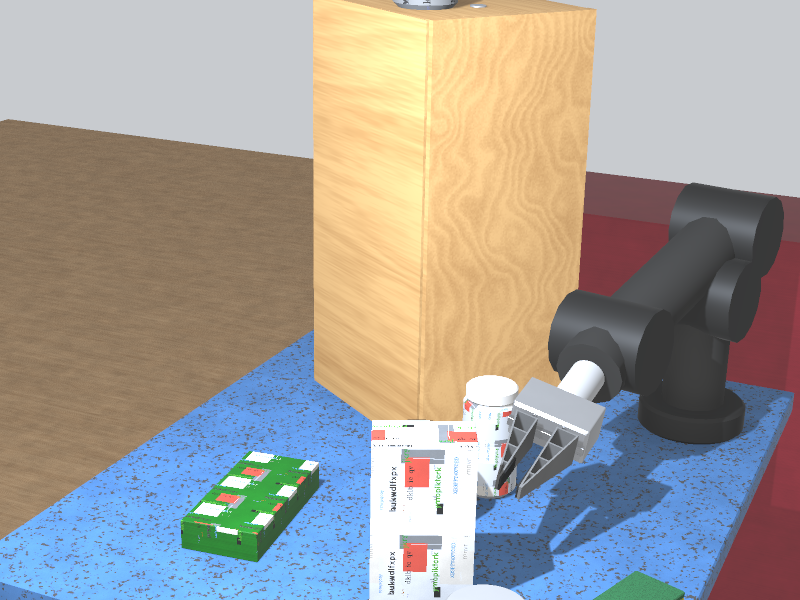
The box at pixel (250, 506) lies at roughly 4.7 feet from the camera.
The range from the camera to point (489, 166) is 5.2 feet.
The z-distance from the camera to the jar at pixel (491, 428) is 4.9 feet.
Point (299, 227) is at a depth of 17.9 feet.
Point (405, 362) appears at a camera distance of 5.4 feet.
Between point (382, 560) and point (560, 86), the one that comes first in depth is point (382, 560).
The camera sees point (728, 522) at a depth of 4.9 feet.
